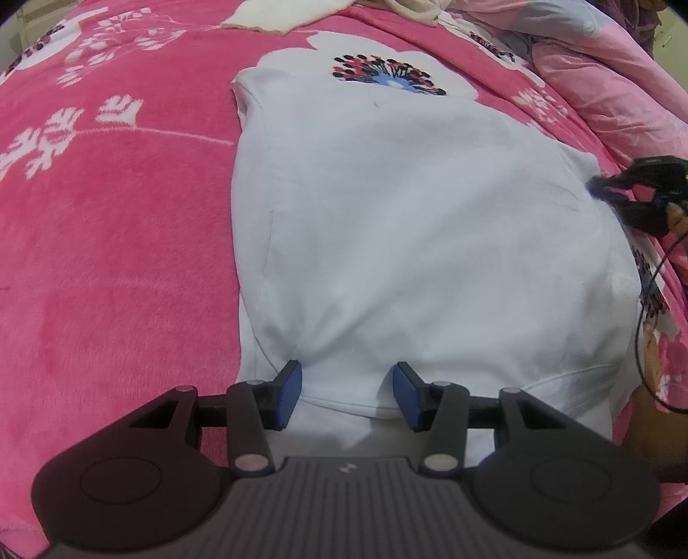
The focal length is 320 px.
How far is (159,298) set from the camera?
13.9cm

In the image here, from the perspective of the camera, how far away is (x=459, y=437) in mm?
68

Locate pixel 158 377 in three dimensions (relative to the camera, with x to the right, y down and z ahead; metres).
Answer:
(-0.088, 0.042, 0.126)

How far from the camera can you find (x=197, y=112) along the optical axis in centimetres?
18.8

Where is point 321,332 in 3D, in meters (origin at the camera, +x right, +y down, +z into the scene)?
(-0.012, 0.021, 0.149)

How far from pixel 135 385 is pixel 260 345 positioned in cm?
6.6

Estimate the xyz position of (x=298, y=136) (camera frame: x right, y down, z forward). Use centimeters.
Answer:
(-3.1, -9.5, 18.4)

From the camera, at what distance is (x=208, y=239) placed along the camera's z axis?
0.158m

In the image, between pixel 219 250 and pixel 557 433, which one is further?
pixel 219 250

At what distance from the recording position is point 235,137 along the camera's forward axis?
0.623 ft

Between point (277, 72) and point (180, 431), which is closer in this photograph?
point (180, 431)

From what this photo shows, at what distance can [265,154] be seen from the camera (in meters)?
0.170

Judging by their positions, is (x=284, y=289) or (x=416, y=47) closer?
(x=284, y=289)

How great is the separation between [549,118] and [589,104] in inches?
8.71

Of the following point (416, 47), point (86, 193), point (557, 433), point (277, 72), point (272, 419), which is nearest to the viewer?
point (557, 433)

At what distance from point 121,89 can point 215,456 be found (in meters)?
0.277

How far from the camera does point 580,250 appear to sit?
0.225 m

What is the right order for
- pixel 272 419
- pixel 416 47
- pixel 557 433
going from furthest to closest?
pixel 416 47, pixel 272 419, pixel 557 433

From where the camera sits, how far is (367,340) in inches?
6.10

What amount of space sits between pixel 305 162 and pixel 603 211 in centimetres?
35.1

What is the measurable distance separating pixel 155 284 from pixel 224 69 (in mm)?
202

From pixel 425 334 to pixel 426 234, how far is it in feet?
0.191

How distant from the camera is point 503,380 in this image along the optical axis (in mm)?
168
